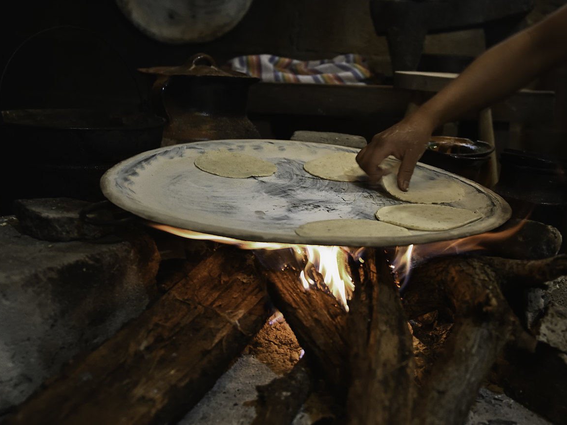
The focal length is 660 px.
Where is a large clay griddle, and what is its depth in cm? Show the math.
Pixel: (272, 194)
Endpoints: (101, 182), (509, 215)
Span in the image = √((509 - 101)² + (215 - 182)²) = 409 px
Physical span ≈ 61.0 cm
Distance from the camera = focal length × physical span / span in the image = 660 × 61.0 / 409 = 98.4 cm
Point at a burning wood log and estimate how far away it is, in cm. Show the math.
Pixel: (314, 325)
Endpoints: (280, 270), (346, 393)
Span in the image = √((346 - 280)² + (393 - 270)²) = 140 px
Physical span ≈ 18.5 cm
Distance from the camera = focal length × physical span / span in the image = 660 × 18.5 / 140 = 87.2 cm
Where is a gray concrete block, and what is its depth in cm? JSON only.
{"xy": [10, 307], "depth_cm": 77.4}
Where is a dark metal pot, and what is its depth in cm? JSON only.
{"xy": [63, 147], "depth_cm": 110.4}
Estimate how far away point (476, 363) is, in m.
0.780
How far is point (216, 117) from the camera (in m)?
1.477
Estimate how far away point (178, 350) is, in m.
0.822
